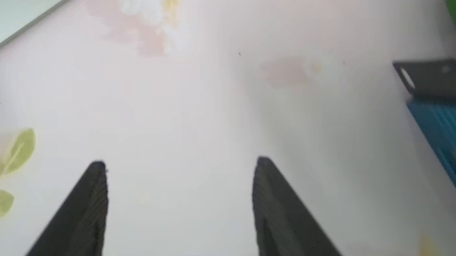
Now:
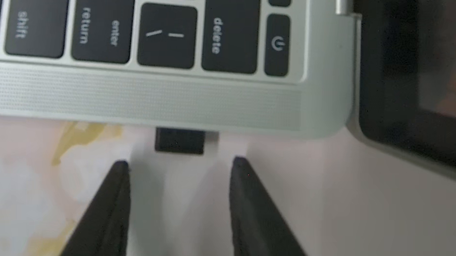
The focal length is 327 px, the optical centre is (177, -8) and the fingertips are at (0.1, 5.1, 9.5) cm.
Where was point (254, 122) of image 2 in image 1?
out of view
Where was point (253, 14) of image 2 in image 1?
out of view
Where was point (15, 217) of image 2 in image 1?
[149, 0]
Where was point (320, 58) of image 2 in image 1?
out of view
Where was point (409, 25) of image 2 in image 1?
out of view
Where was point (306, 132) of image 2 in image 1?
out of view
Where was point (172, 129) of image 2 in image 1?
out of view
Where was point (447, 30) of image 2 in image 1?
out of view
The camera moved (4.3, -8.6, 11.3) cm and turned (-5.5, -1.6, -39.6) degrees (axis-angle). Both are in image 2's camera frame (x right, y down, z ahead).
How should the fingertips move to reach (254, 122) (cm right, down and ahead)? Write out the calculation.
Same point in image 1: out of view, so can't triangulate
Estimated depth: about 9.4 cm
Right of the camera: about 2.2 cm
Down from the camera: about 3.5 cm
Offset = (right, down, depth) - fingertips = (2.2, 3.5, 9.4) - (0.1, 5.1, 9.5) = (2.1, -1.6, -0.1) cm
Between the fingers? maybe
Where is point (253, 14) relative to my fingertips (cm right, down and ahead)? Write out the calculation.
Same point in image 1: out of view, so can't triangulate
Estimated depth: about 9.7 cm
Right of the camera = (x - centre x) * depth / focal length = (253 - 177) * 9.7 / 327 = 2.3 cm
Down from the camera = (y - centre y) * depth / focal length = (14 - (-8)) * 9.7 / 327 = 0.7 cm
Offset = (right, down, depth) - fingertips = (2.3, 0.7, 9.7) - (0.1, 5.1, 9.5) = (2.2, -4.4, 0.2) cm
Between the fingers? no
